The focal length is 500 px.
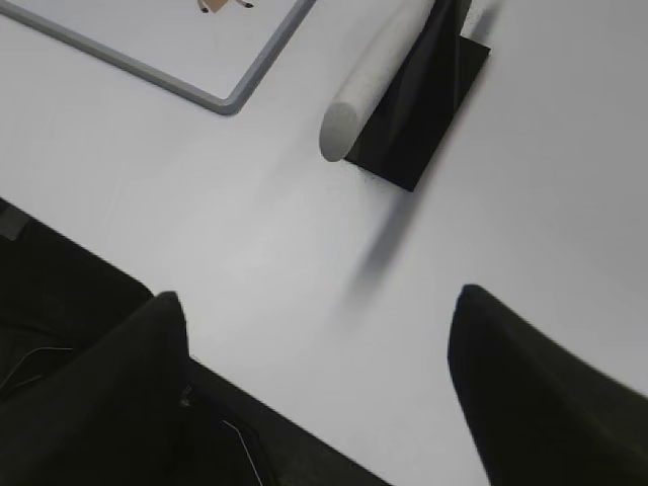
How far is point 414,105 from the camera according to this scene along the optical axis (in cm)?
37.4

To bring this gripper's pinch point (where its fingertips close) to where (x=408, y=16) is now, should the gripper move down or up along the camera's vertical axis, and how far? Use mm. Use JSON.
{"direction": "up", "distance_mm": 134}

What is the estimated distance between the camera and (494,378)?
0.096 meters

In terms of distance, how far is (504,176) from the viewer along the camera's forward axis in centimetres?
38.2

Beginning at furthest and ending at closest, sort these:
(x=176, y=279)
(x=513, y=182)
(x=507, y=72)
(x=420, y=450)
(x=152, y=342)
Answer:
(x=507, y=72) > (x=513, y=182) > (x=176, y=279) > (x=420, y=450) > (x=152, y=342)

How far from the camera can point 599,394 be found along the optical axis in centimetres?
7.5

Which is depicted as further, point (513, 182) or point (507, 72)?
point (507, 72)

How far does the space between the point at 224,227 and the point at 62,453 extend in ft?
0.993

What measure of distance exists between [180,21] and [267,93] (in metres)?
0.101

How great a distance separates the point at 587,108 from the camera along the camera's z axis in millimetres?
405

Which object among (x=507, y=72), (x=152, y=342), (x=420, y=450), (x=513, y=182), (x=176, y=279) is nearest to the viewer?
(x=152, y=342)

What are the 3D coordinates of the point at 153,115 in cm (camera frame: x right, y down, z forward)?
(-13.7, -8.6, 39.7)

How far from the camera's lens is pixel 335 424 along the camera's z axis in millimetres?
314

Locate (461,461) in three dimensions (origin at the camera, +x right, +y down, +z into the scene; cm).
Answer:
(8.3, 14.6, 30.8)

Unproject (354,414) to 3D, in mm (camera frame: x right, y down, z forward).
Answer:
(18, 121, 317)

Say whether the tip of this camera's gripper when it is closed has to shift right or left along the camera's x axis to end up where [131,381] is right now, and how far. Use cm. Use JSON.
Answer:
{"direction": "left", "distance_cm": 3.3}

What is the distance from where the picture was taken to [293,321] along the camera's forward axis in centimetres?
33.8

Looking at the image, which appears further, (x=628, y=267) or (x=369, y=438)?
(x=628, y=267)

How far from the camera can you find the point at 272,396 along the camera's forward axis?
0.320 metres

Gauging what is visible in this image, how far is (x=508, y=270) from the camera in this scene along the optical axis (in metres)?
0.354

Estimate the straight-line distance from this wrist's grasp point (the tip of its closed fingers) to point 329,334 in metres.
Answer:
0.220

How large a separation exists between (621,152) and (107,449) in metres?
0.418

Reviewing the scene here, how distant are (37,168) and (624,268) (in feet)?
1.428

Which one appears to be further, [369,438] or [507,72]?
[507,72]

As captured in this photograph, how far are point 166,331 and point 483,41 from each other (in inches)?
16.13

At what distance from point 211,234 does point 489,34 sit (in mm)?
291

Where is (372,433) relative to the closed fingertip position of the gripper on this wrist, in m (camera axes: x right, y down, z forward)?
(0.030, 0.106, 0.192)
